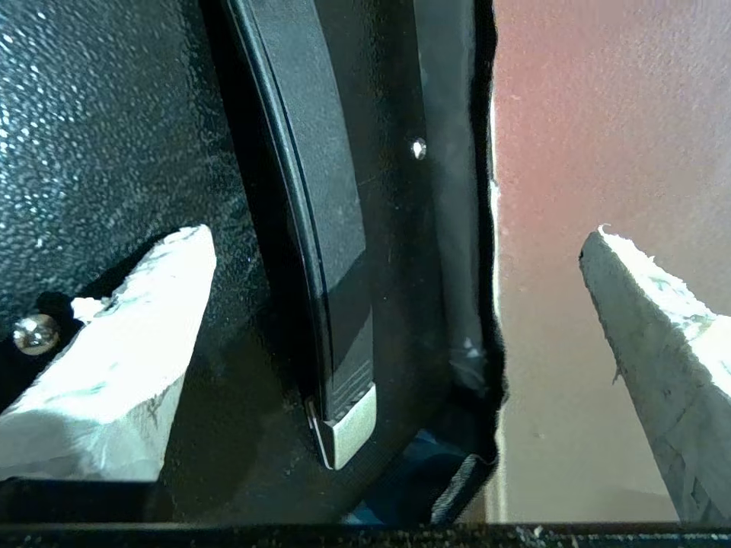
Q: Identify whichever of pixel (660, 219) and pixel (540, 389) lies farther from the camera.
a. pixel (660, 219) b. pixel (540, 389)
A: b
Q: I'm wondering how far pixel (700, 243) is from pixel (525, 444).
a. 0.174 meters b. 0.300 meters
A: b
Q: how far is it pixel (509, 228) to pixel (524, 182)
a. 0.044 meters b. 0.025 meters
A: a
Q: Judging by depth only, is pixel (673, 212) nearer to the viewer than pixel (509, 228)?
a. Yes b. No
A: a
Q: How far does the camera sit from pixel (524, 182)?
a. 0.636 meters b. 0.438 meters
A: b
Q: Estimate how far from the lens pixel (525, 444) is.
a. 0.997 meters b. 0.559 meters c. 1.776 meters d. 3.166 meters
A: b
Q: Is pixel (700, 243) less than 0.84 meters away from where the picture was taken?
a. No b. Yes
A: b
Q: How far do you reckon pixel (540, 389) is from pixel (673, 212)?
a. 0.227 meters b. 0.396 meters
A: a
